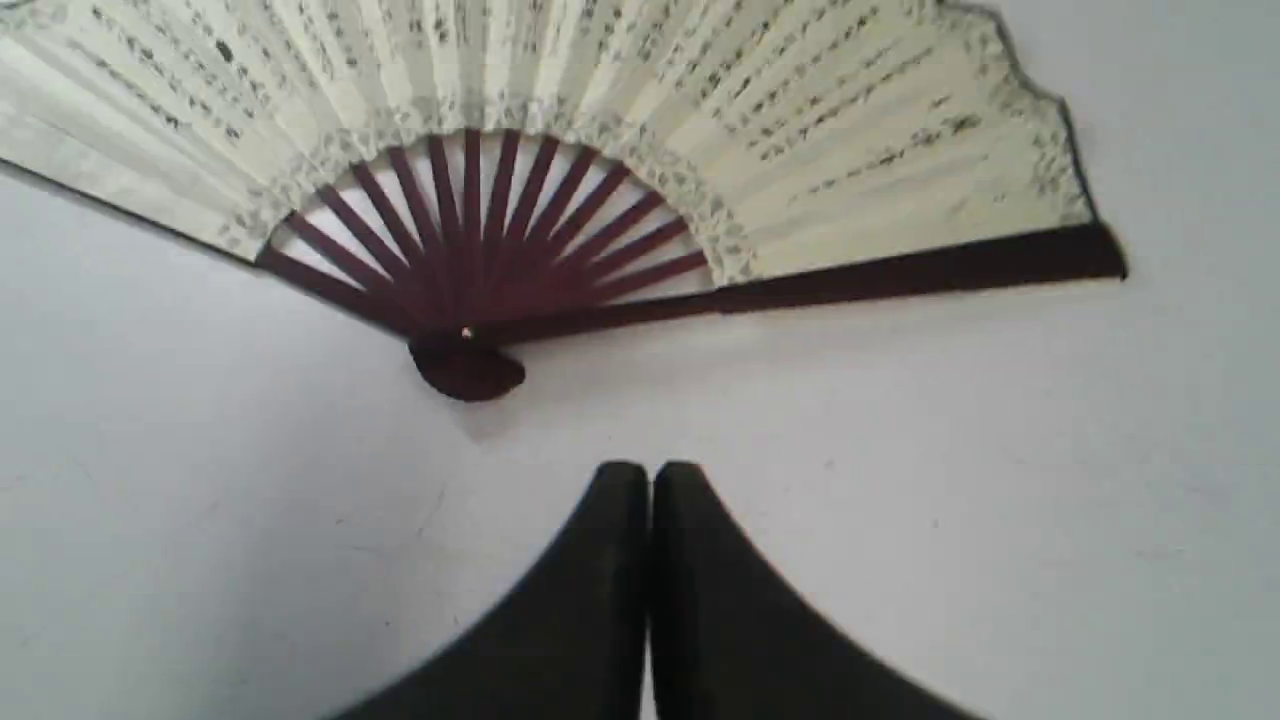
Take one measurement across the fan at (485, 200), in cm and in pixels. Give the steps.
Actual span ~ 48.0 cm
Edges: (100, 200), (1091, 200)
Span in pixels = 1091 - 100 = 991 px
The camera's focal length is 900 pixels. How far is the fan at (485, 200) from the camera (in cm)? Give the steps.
Distance from the camera = focal length * actual span / span in pixels = 900 * 48.0 / 991 = 43.6 cm
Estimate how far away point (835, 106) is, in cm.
45.8
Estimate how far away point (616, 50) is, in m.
0.466
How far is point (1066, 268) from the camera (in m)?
0.436
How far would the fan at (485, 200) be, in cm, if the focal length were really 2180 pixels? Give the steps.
Distance from the camera = focal length * actual span / span in pixels = 2180 * 48.0 / 991 = 105.6 cm
